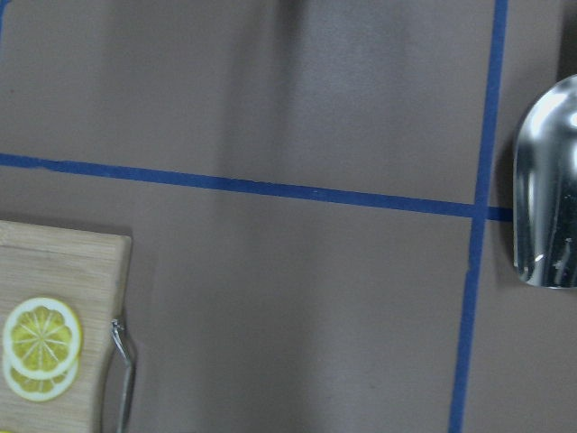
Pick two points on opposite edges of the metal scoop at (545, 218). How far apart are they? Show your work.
Actual span ≈ 13.2 cm
Edges: (545, 94), (545, 286)
Span in the image = 286 - 94 = 192 px
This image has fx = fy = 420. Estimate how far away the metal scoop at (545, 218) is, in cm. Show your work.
Distance from the camera = focal length × actual span / span in the image = 420 × 13.2 / 192 = 28.9 cm
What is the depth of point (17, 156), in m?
0.336
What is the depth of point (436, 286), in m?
0.312
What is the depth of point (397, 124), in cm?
32.0
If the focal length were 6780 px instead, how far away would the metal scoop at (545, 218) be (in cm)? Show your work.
Distance from the camera = focal length × actual span / span in the image = 6780 × 13.2 / 192 = 466.1 cm
